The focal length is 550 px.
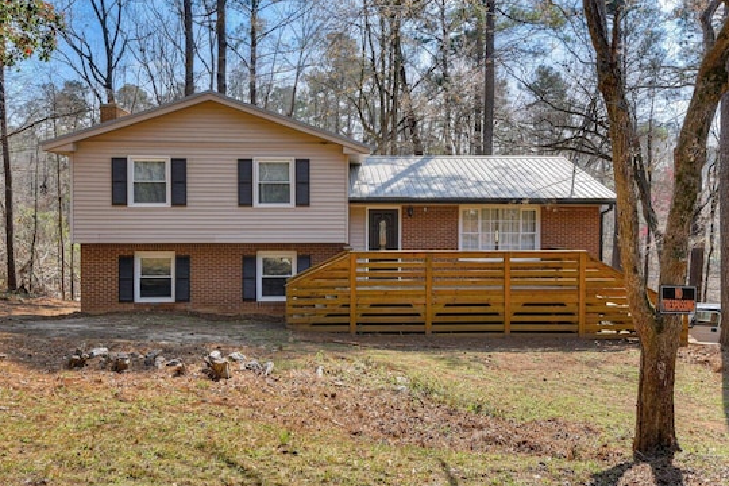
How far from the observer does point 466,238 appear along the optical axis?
46.0 feet

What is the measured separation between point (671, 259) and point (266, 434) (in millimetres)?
3358

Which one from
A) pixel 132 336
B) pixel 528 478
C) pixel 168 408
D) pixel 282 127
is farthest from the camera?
pixel 282 127

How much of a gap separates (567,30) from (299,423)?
16324 millimetres

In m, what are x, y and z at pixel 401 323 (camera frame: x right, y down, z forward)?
(0.73, 1.57, 10.81)

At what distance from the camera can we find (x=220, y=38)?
21297 mm

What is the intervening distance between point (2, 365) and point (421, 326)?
7081 millimetres

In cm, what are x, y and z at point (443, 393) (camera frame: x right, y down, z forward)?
(90, 171, 630)

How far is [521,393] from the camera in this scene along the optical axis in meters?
6.59

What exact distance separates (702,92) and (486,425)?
3.34 meters

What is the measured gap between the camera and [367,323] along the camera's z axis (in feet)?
35.3

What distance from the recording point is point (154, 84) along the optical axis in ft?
80.9

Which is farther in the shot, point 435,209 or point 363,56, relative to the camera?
point 363,56

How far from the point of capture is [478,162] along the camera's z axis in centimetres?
1604

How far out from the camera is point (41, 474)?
10.8ft

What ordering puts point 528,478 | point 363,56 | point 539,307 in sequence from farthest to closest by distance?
point 363,56 → point 539,307 → point 528,478

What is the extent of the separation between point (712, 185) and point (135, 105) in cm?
2413

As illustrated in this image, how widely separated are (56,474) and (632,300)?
4128mm

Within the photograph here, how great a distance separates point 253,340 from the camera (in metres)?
8.70

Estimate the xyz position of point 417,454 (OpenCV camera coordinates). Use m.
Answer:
(0.39, 1.56, 4.10)

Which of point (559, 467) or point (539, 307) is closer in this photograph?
point (559, 467)

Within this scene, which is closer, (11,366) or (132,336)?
(11,366)

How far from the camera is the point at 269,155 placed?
13.1 m
